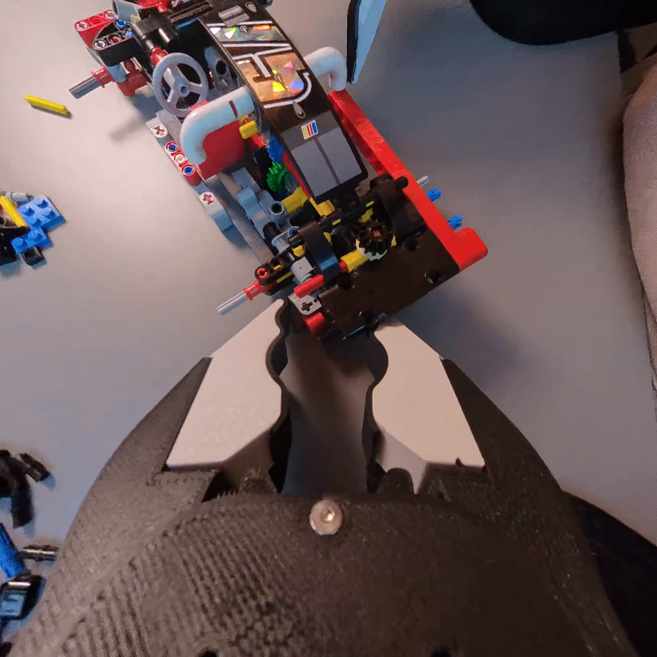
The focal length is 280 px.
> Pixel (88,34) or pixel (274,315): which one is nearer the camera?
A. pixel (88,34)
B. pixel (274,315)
B.
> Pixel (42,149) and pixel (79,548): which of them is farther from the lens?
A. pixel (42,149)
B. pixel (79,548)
A.
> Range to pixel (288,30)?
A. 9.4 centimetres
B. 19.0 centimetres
B.
